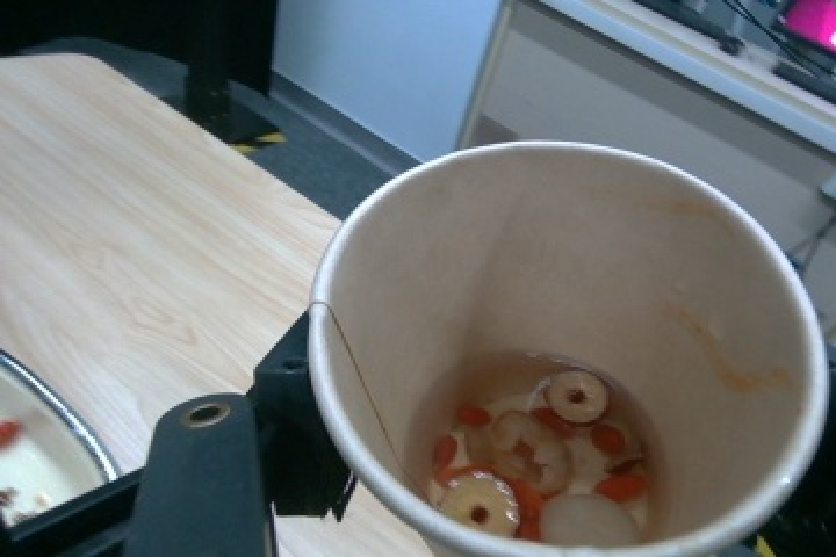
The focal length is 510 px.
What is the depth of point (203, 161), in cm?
49.6
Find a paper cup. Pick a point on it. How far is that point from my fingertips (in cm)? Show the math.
Where the fingertips would meet: pixel (530, 307), depth ~ 11.2 cm
Paper cup: pixel (570, 349), depth ~ 14.2 cm
Forward = object depth - fingertip depth = 14.2 - 11.2 = 3.0 cm
Right of the fingertips ~ 1.3 cm
Down from the fingertips ~ 1.3 cm
Distance = sqrt(forward**2 + right**2 + down**2) = sqrt(3.0**2 + 1.3**2 + 1.3**2) = 3.5 cm
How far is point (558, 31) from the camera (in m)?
1.30
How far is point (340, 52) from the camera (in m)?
1.61
